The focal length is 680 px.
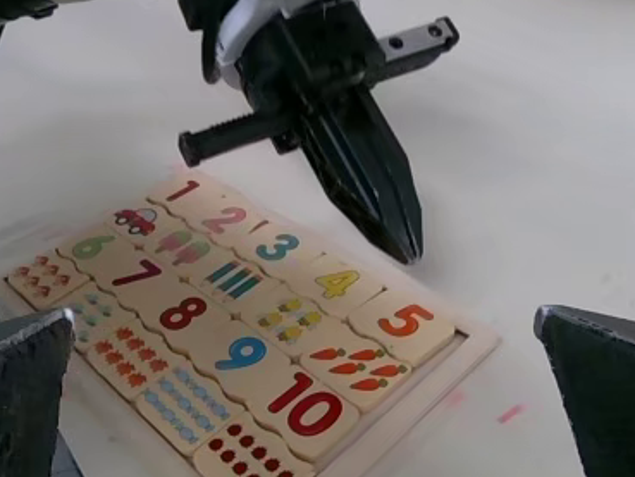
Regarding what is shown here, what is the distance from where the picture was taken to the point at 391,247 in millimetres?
272

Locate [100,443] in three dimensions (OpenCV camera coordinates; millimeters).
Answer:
(-80, 76, 237)

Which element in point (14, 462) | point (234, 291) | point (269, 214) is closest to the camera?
point (14, 462)

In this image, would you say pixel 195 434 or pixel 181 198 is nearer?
pixel 195 434

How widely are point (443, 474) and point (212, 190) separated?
0.643 feet

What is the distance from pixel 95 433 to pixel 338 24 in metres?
0.179

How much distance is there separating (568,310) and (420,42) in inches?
7.98

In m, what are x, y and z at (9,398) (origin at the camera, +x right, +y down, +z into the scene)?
(-0.036, 0.018, 0.073)

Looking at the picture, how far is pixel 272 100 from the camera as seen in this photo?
0.275 m

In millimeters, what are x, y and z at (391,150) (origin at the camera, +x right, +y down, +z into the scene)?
(29, -35, 274)

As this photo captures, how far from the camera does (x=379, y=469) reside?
0.224 m

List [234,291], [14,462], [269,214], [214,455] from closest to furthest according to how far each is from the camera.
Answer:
[14,462] < [214,455] < [234,291] < [269,214]

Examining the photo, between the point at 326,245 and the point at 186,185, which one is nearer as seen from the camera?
the point at 326,245

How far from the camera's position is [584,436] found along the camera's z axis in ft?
0.313

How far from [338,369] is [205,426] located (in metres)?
0.054

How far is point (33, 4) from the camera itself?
307 millimetres

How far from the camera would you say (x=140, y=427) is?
241 mm

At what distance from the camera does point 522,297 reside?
28.5 centimetres

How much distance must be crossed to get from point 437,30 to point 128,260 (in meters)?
0.171

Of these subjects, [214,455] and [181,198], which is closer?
[214,455]

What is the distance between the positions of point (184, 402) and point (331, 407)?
55 millimetres

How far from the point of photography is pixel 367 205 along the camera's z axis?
266mm

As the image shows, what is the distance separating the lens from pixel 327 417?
0.781 ft
